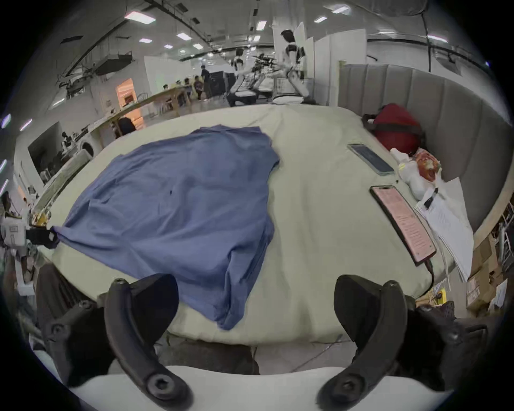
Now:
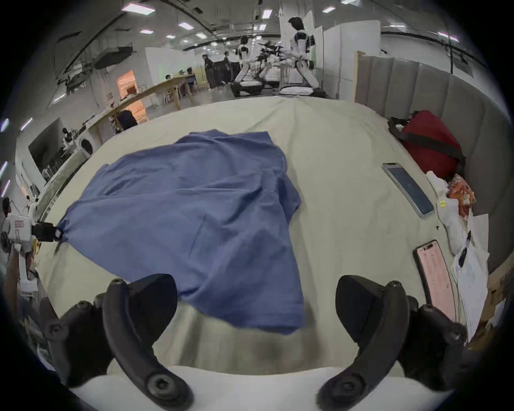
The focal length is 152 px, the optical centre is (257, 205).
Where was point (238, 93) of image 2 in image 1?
[234, 103]
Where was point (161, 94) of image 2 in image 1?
[159, 104]
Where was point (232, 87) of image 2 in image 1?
[228, 98]
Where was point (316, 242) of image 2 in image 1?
[292, 179]
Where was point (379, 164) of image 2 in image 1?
[344, 144]
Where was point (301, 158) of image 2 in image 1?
[284, 141]
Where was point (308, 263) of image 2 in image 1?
[287, 188]
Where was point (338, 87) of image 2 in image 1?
[328, 95]
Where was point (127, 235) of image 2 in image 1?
[155, 187]
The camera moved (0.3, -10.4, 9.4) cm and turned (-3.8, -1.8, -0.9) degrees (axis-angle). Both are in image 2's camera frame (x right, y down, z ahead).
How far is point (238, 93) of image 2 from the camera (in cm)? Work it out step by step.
In image 1: (234, 103)
Lens distortion: too large to triangulate
Depth by eye ≈ 281.6 cm
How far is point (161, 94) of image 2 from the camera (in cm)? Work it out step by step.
In image 1: (159, 104)
Lens distortion: too large to triangulate
Depth by eye ≈ 430.7 cm
